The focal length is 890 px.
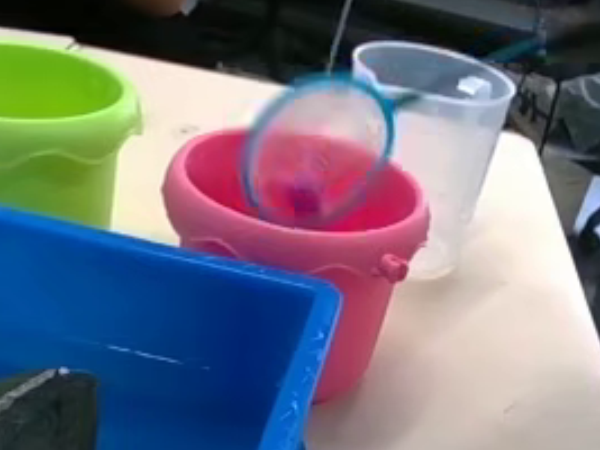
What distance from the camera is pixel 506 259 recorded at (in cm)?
49.7

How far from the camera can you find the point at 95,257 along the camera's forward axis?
1.029 feet

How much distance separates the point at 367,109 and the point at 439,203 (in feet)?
0.26

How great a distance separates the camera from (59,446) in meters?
0.09

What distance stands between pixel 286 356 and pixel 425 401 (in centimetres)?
9.4

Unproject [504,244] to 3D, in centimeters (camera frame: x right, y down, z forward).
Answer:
(12.0, 1.2, 51.2)

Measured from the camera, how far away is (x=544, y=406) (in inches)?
15.14

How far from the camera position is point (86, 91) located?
1.435 ft

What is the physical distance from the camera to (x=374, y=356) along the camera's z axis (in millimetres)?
401

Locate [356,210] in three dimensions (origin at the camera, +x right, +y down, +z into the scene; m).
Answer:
(0.025, -0.005, 0.385)

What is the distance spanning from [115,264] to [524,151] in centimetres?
39.7

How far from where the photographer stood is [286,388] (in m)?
0.24

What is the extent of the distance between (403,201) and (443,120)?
0.190 ft

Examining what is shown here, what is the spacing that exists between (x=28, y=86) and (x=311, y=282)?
0.21 metres

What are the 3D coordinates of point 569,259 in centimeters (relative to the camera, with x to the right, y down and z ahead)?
(15.7, 2.1, 50.3)

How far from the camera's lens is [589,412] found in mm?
383

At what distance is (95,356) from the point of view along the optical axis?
0.33 meters
